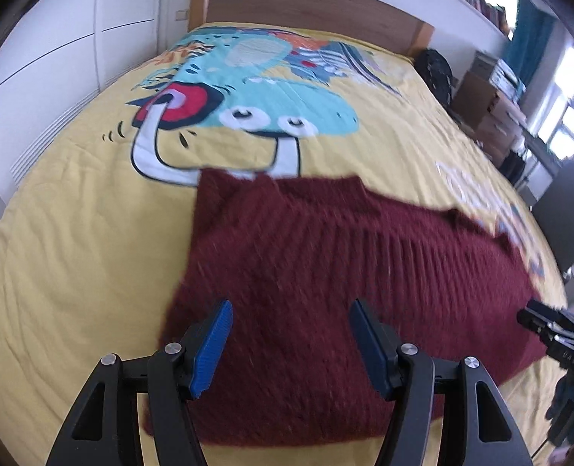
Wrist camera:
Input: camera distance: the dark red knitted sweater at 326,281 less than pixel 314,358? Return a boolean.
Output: false
